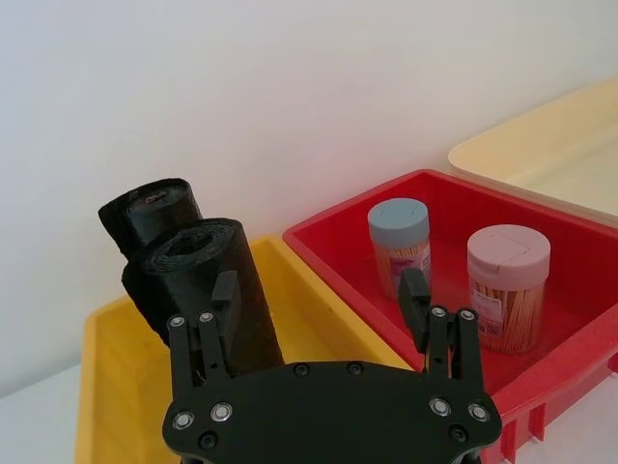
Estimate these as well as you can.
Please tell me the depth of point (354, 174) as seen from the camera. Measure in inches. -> 17.7 in
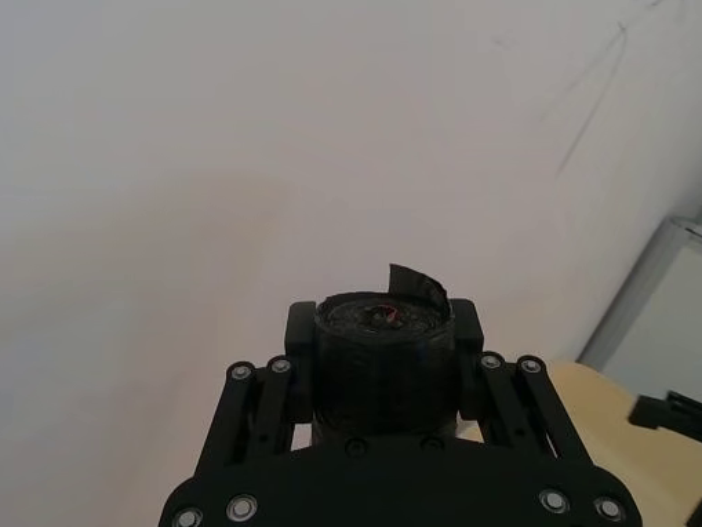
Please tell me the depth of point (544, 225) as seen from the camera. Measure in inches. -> 18.2 in
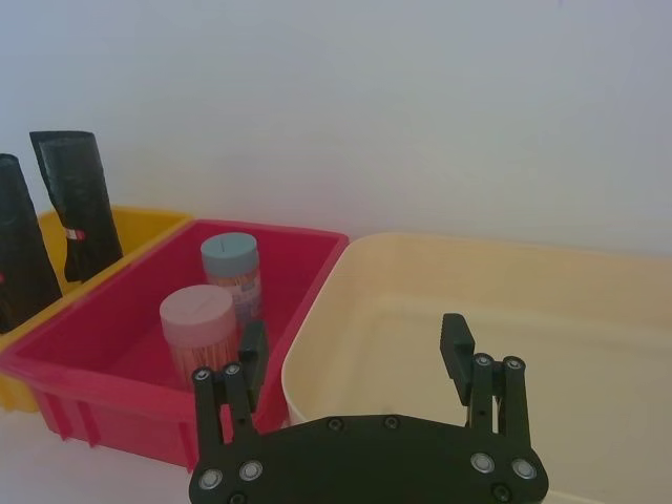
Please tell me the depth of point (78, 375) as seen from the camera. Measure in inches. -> 9.7 in
